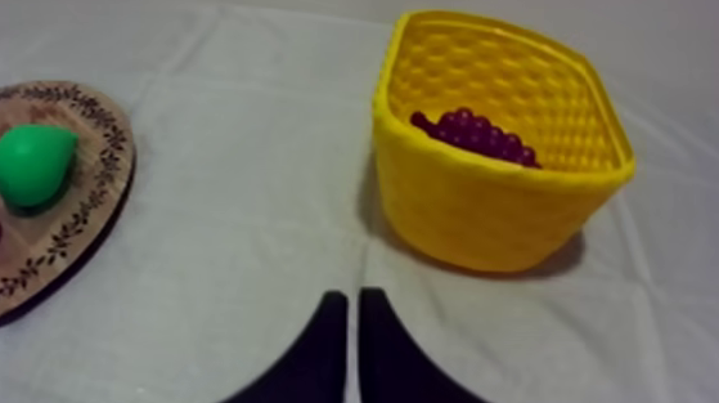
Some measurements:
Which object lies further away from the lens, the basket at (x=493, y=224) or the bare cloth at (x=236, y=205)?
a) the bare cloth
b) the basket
a) the bare cloth
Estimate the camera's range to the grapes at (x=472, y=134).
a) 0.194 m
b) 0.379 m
b) 0.379 m
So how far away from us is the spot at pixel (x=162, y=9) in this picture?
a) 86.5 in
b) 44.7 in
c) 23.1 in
c) 23.1 in
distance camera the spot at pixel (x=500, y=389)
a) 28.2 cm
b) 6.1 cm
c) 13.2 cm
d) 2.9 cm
a) 28.2 cm
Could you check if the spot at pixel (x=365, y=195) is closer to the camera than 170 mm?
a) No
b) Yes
a) No
